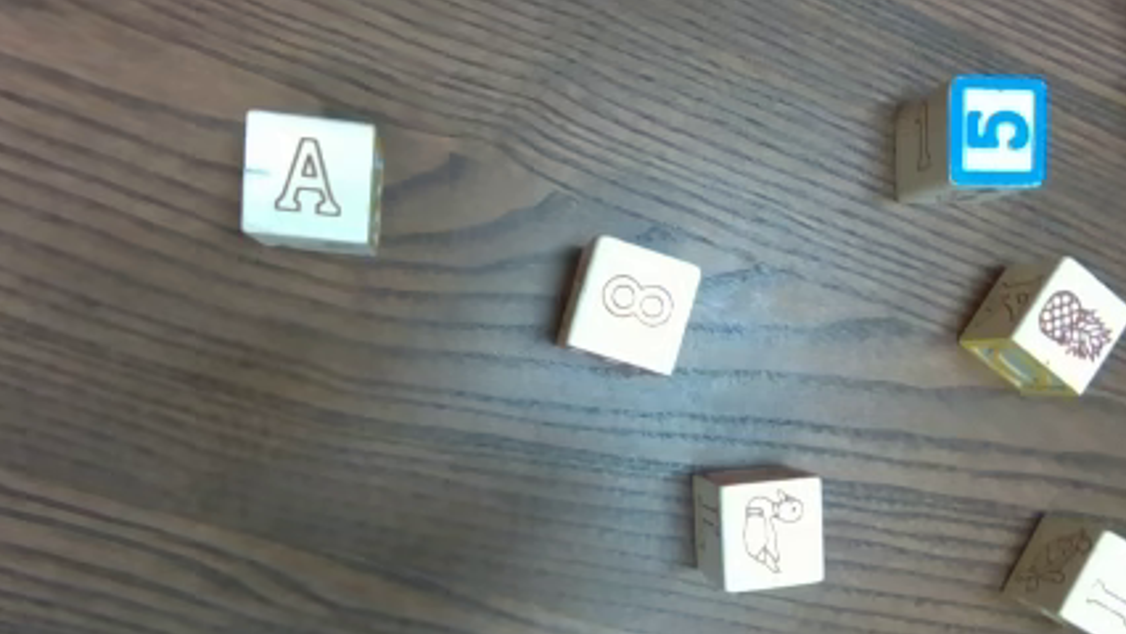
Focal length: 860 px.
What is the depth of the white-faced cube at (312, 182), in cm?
20.4
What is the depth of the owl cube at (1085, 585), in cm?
26.4
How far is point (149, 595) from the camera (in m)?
0.24
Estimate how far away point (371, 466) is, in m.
0.25
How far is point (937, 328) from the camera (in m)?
0.28
